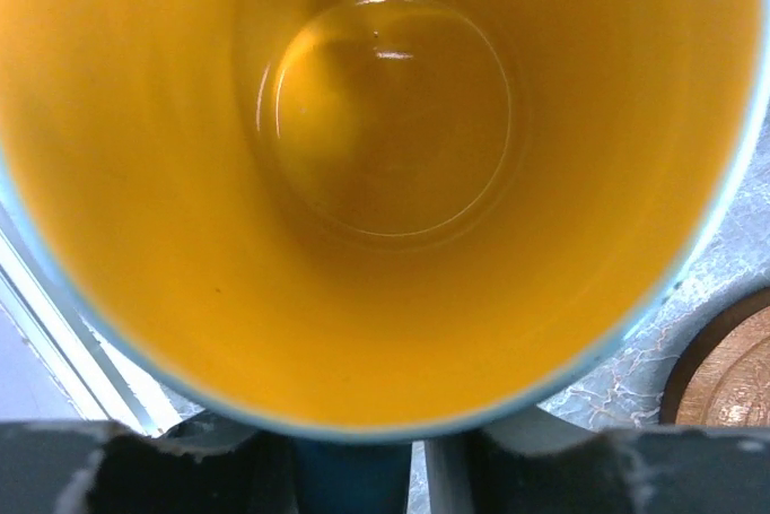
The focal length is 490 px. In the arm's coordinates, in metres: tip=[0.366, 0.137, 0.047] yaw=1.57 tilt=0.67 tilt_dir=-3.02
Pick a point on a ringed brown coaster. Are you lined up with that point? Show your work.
Ringed brown coaster: at (762, 367)
Where the gripper would land, going straight down: (373, 333)
Error right in the picture ≈ 0.138 m
Error up in the picture ≈ -0.023 m
Picture right, in the arm's axes = (cos(yaw), sin(yaw)) = (cos(1.57), sin(1.57)) = (0.001, 1.000)
Picture up, in the arm's axes = (-sin(yaw), cos(yaw)) = (-1.000, 0.001)
Move = error right * picture right + error up * picture up = 0.138 * (0.001, 1.000) + (-0.023) * (-1.000, 0.001) = (0.023, 0.138) m
Target = tip + move = (0.366, 0.137) + (0.023, 0.138) = (0.389, 0.275) m
Length of the move = sqrt(0.023^2 + 0.138^2) = 0.140 m
Lined up (within 0.02 m)? 0.140 >= 0.02, so no
